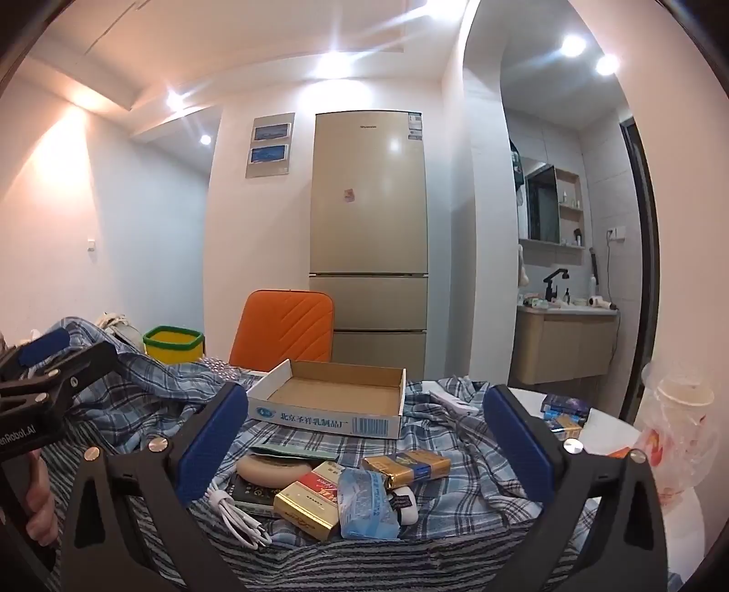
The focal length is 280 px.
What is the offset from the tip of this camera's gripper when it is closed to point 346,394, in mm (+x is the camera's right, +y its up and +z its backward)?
(-33, -130, -370)

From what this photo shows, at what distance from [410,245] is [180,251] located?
3.069 meters

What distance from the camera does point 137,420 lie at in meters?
0.282

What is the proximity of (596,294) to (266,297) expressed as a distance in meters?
2.125

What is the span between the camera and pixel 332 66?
1.463m

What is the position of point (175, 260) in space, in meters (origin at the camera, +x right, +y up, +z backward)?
(-2.319, 0.542, -2.856)

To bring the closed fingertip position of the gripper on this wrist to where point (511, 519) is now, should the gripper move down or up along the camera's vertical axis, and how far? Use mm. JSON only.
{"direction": "down", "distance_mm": 153}

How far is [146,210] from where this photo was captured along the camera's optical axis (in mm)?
2272

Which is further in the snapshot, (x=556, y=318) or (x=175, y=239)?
(x=175, y=239)

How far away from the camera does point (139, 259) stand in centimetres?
227.5

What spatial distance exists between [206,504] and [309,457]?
0.419 feet

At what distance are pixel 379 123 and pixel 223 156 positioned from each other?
1.273 metres

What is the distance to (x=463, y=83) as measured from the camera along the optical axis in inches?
45.61

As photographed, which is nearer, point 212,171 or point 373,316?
point 373,316

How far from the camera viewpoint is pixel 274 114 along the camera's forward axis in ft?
5.399

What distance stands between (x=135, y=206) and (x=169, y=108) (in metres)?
1.090

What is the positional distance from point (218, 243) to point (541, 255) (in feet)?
7.421

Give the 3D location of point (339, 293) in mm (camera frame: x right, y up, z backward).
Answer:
(-105, 51, -1228)

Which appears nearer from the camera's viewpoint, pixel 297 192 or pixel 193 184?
pixel 297 192

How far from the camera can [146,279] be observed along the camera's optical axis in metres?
2.406

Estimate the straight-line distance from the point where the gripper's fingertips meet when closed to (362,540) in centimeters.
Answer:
13.4

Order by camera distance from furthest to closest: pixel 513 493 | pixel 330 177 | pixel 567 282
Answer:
pixel 567 282 → pixel 330 177 → pixel 513 493

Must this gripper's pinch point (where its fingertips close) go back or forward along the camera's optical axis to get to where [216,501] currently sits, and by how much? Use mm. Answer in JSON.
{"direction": "forward", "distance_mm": 43}

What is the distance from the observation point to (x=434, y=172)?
65.76 inches

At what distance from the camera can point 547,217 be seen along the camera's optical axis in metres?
1.580

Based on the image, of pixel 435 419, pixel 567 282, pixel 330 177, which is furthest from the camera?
pixel 567 282

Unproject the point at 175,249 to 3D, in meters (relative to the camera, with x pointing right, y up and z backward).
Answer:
(-2.309, 0.674, -2.826)
